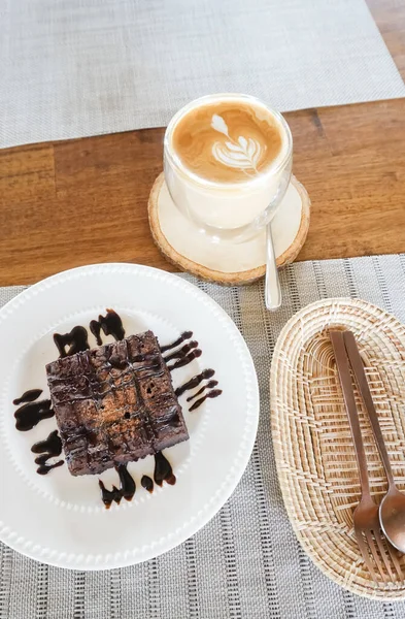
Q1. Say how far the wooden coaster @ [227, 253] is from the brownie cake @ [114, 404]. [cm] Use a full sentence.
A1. The 3D distance between the wooden coaster @ [227, 253] and the brownie cake @ [114, 404] comes to 14.0 cm.

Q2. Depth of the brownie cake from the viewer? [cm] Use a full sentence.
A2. In this image, the depth of the brownie cake is roughly 49.7 cm.

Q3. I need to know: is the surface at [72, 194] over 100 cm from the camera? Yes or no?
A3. No

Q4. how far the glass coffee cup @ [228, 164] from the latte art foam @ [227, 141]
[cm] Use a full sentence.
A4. The vector from the glass coffee cup @ [228, 164] to the latte art foam @ [227, 141] has a length of 1.8 cm.

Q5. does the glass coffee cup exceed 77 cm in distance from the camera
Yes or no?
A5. No

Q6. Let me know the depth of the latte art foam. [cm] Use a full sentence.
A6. Measured from the camera, the latte art foam is 53.8 cm away.

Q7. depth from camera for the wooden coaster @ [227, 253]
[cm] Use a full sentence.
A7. Measured from the camera, the wooden coaster @ [227, 253] is 56.4 cm away.

